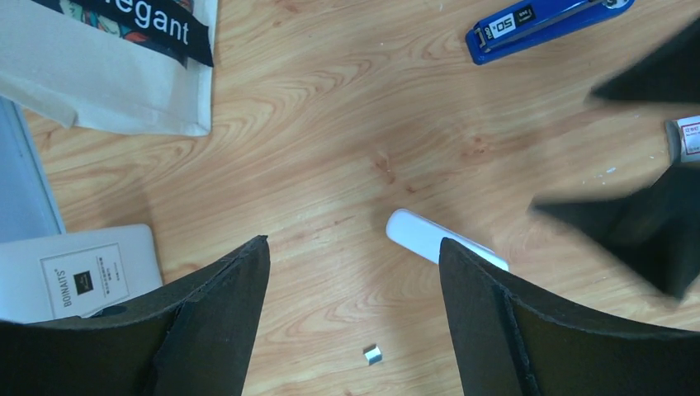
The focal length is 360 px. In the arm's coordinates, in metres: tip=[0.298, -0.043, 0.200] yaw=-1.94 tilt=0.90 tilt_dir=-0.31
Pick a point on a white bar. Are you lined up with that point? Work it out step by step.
White bar: pixel (417, 233)
Spot straight below the gripper: (369, 221)
Offset right in the picture ~ 0.042 m
Offset up in the picture ~ -0.008 m
Picture right, in the arm's axes = (cos(yaw), sin(yaw)) = (cos(-1.94), sin(-1.94)) = (-0.361, -0.933)
Picture up, in the arm's axes = (-sin(yaw), cos(yaw)) = (0.933, -0.361)
Move = offset right * picture right + offset up * picture up = 0.042 * (-0.361, -0.933) + (-0.008) * (0.933, -0.361) = (-0.023, -0.036) m
New position = tip + move = (0.298, -0.043) + (-0.023, -0.036) = (0.275, -0.079) m
Distance to move = sqrt((-0.023)**2 + (-0.036)**2) = 0.043 m
Lined up (within 0.02 m)? 0.043 >= 0.02, so no
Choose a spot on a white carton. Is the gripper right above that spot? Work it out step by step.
White carton: pixel (83, 276)
Spot straight below the gripper: (369, 221)
Offset right in the picture ~ -0.205 m
Offset up in the picture ~ -0.039 m
Picture right, in the arm's axes = (cos(yaw), sin(yaw)) = (cos(-1.94), sin(-1.94)) = (-0.361, -0.933)
Picture up, in the arm's axes = (-sin(yaw), cos(yaw)) = (0.933, -0.361)
Move = offset right * picture right + offset up * picture up = -0.205 * (-0.361, -0.933) + (-0.039) * (0.933, -0.361) = (0.038, 0.205) m
New position = tip + move = (0.298, -0.043) + (0.038, 0.205) = (0.336, 0.162) m
Distance to move = sqrt(0.038**2 + 0.205**2) = 0.208 m
Lined up (within 0.02 m)? 0.208 >= 0.02, so no
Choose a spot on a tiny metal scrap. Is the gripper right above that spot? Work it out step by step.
Tiny metal scrap: pixel (373, 355)
Spot straight below the gripper: (369, 221)
Offset right in the picture ~ 0.005 m
Offset up in the picture ~ -0.130 m
Picture right, in the arm's axes = (cos(yaw), sin(yaw)) = (cos(-1.94), sin(-1.94)) = (-0.361, -0.933)
Picture up, in the arm's axes = (-sin(yaw), cos(yaw)) = (0.933, -0.361)
Move = offset right * picture right + offset up * picture up = 0.005 * (-0.361, -0.933) + (-0.130) * (0.933, -0.361) = (-0.123, 0.042) m
New position = tip + move = (0.298, -0.043) + (-0.123, 0.042) = (0.175, -0.001) m
Distance to move = sqrt((-0.123)**2 + 0.042**2) = 0.130 m
Lined up (within 0.02 m)? 0.130 >= 0.02, so no
